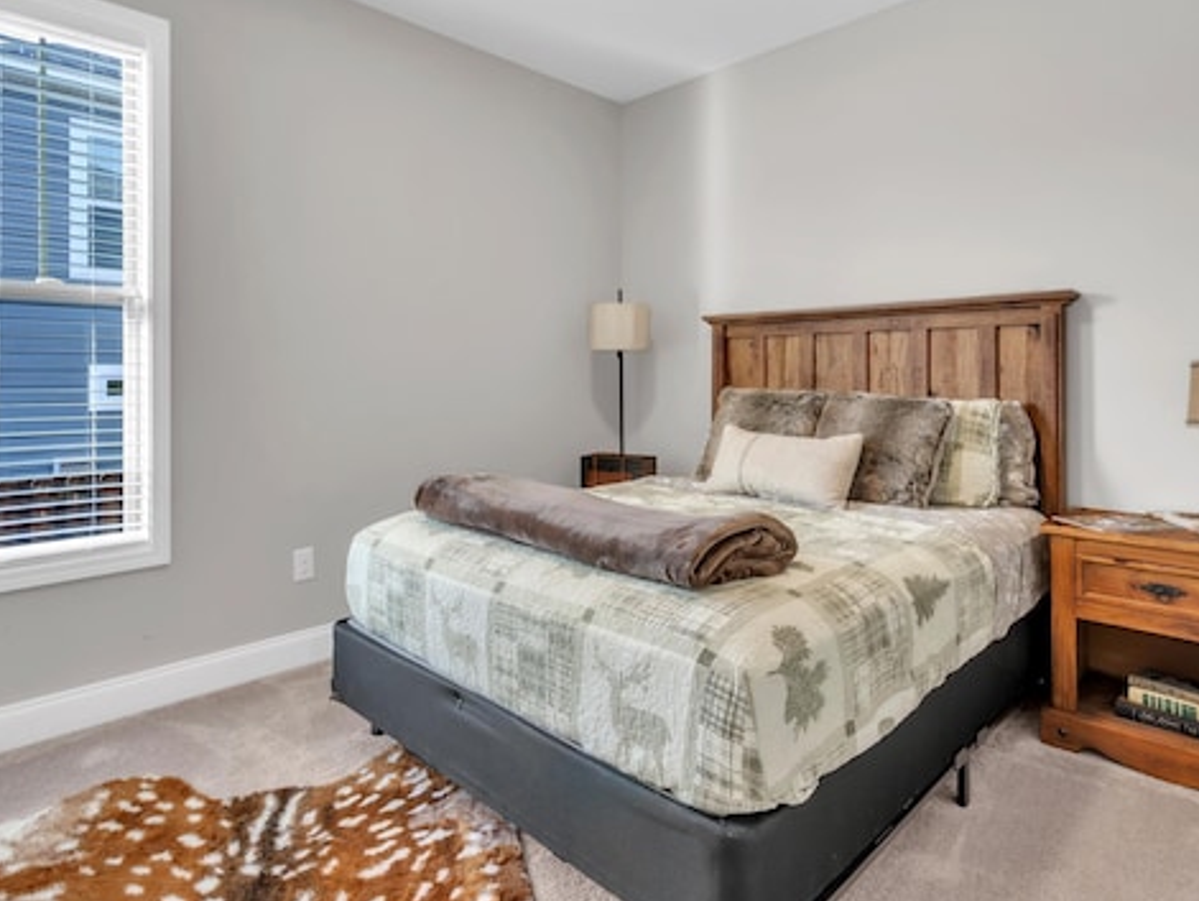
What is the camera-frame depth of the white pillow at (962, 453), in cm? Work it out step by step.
Opposite edges: (966, 399), (965, 507)
Physical size parallel to the image plane: about 38.5 cm
Apparent size = sqrt((966 - 965)^2 + (507 - 399)^2) = 108 px
Focal length: about 750 px
Depth = focal length * physical size / apparent size = 750 * 38.5 / 108 = 267.4 cm
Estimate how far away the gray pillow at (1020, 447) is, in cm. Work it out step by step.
Opposite edges: (1018, 401), (1021, 507)
Physical size parallel to the image plane: about 37.8 cm
Apparent size = sqrt((1021 - 1018)^2 + (507 - 401)^2) = 106 px
Depth = focal length * physical size / apparent size = 750 * 37.8 / 106 = 267.5 cm
